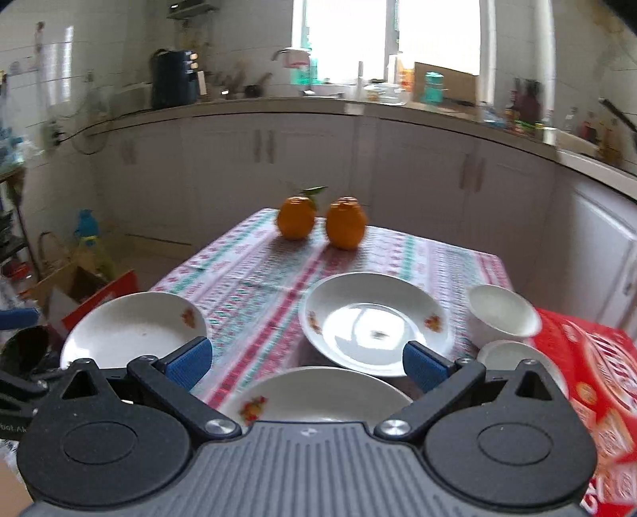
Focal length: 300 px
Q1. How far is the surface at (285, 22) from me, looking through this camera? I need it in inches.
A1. approximately 47.3 in

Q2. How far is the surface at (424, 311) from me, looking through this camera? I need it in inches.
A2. approximately 14.3 in

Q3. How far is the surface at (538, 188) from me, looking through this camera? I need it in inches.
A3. approximately 34.4 in

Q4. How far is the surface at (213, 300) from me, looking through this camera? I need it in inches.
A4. approximately 15.5 in

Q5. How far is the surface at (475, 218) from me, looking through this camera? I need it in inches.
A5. approximately 40.6 in

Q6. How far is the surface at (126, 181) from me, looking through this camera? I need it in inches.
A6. approximately 56.1 in

